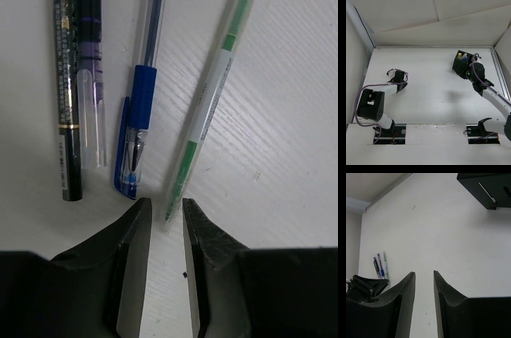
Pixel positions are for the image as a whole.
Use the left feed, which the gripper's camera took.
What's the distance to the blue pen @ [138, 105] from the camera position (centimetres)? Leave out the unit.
13.3

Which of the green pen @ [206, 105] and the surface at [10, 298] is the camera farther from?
green pen @ [206, 105]

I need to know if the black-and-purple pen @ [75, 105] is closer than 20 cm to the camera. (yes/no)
yes

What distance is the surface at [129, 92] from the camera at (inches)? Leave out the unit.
5.4

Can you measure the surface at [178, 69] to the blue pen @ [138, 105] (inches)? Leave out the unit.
1.1

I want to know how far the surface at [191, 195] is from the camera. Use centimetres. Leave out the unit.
15.9

